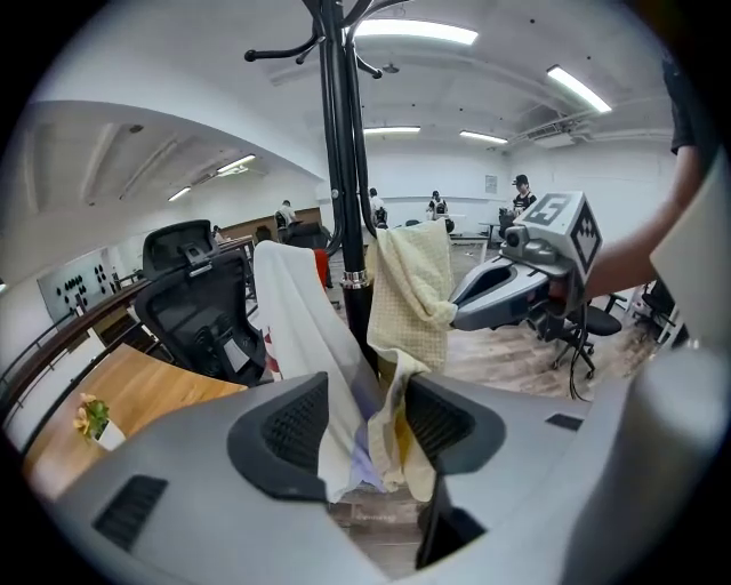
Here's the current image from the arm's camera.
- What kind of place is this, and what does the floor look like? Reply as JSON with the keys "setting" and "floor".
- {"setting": "indoor office or workshop space", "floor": "wood-look planks"}
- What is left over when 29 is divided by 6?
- The remainder is 5, because 6 times 4 is 24.
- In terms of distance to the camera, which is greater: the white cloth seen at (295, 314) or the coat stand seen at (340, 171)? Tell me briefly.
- The coat stand lies farther out.
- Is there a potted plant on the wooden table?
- Yes, there is.
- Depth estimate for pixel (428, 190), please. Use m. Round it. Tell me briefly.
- 4.3m.
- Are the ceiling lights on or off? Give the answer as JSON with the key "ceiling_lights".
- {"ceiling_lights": "on"}
